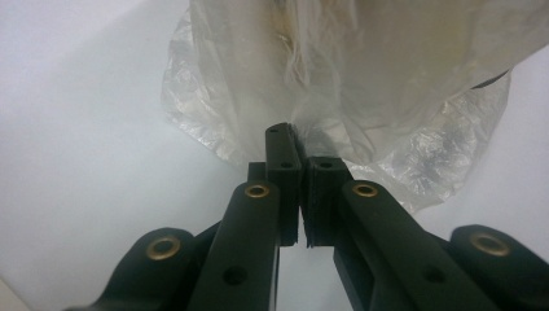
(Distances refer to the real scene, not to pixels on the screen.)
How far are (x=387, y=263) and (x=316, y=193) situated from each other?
33 mm

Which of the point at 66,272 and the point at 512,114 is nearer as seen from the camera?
the point at 66,272

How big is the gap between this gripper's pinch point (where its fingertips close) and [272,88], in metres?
0.029

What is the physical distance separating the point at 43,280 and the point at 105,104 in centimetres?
9.8

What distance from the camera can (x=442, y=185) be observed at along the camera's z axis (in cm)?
14.0

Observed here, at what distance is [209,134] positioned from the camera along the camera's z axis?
0.160 metres

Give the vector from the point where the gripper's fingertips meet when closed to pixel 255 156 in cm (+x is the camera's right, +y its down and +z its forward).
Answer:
(-1.4, 0.5, 3.6)

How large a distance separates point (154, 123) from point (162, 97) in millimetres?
20

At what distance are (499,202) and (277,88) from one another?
13.3cm

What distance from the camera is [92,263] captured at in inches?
4.90

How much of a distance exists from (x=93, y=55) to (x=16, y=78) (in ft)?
0.153

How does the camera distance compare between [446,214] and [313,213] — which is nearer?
[313,213]

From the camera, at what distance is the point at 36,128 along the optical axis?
158mm

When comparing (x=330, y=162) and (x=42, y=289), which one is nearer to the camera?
(x=330, y=162)

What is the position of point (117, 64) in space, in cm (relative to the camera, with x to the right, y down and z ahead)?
(-10.5, -6.1, 18.6)

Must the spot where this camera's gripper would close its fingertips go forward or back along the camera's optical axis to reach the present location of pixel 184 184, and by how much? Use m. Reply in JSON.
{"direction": "forward", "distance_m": 0.039}

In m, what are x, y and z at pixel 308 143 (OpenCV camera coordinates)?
(0.013, -0.005, 0.106)

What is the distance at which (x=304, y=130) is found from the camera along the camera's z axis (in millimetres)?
110

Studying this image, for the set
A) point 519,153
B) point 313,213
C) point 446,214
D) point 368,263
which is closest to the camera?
point 368,263

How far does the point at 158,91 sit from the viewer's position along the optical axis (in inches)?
6.94

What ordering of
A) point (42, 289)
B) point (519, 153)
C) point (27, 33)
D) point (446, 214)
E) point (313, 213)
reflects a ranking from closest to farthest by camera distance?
point (313, 213), point (42, 289), point (446, 214), point (519, 153), point (27, 33)

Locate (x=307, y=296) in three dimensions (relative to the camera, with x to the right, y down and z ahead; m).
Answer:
(0.015, 0.062, 0.124)

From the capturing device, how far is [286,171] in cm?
8.2

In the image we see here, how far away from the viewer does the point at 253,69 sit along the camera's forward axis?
12.2 cm

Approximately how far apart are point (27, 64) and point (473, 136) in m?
0.275

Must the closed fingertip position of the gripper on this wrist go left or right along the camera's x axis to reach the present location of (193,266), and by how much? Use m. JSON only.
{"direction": "left", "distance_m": 0.022}

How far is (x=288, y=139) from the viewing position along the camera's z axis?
0.100 m
